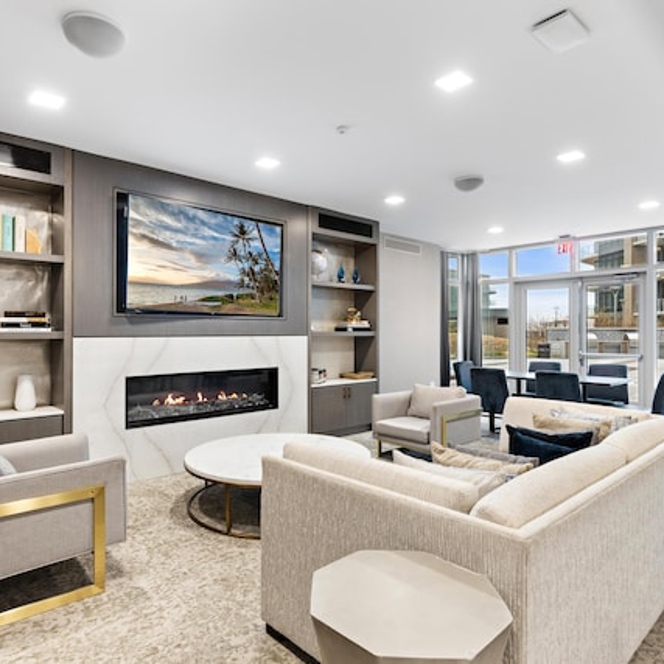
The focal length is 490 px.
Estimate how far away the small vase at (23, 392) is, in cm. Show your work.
Edge pixels: (25, 373), (24, 411)
Actual size ≈ 29.1 cm
Size in the image = √((25 - 24)² + (411 - 373)²) = 38 px
Distance from the camera = focal length × actual size / size in the image = 490 × 29.1 / 38 = 375.2 cm
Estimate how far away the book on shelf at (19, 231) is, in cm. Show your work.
Edge pixels: (19, 215), (19, 252)
Actual size ≈ 28.4 cm
Size in the image = 252 - 215 = 37 px
Distance from the camera = focal length × actual size / size in the image = 490 × 28.4 / 37 = 376.1 cm
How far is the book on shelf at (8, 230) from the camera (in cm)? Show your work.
Edge pixels: (8, 214), (7, 251)
Actual size ≈ 27.4 cm
Size in the image = √((8 - 7)² + (251 - 214)²) = 37 px
Distance from the camera = focal length × actual size / size in the image = 490 × 27.4 / 37 = 362.9 cm
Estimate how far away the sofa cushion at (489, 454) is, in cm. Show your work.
Edge pixels: (456, 444), (539, 465)
Actual size ≈ 37.3 cm
Size in the image = √((539 - 456)² + (465 - 444)²) = 86 px
Distance from the camera = focal length × actual size / size in the image = 490 × 37.3 / 86 = 212.5 cm
